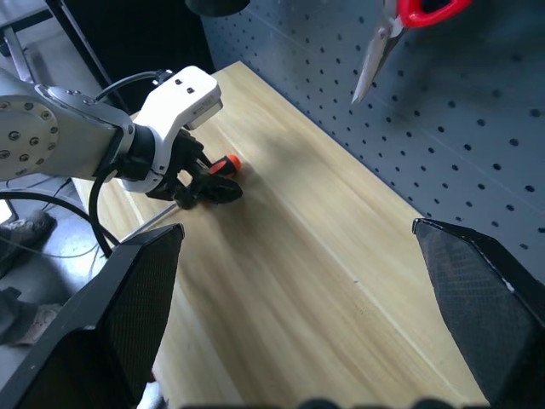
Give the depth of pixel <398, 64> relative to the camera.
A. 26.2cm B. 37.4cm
A

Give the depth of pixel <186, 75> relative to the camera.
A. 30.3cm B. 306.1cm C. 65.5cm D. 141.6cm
A

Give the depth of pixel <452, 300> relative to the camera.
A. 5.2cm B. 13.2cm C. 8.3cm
C

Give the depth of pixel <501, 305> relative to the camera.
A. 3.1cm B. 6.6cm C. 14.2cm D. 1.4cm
B

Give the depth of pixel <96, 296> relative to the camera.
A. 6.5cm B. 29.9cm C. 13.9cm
A

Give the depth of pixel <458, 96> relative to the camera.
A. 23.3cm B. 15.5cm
A

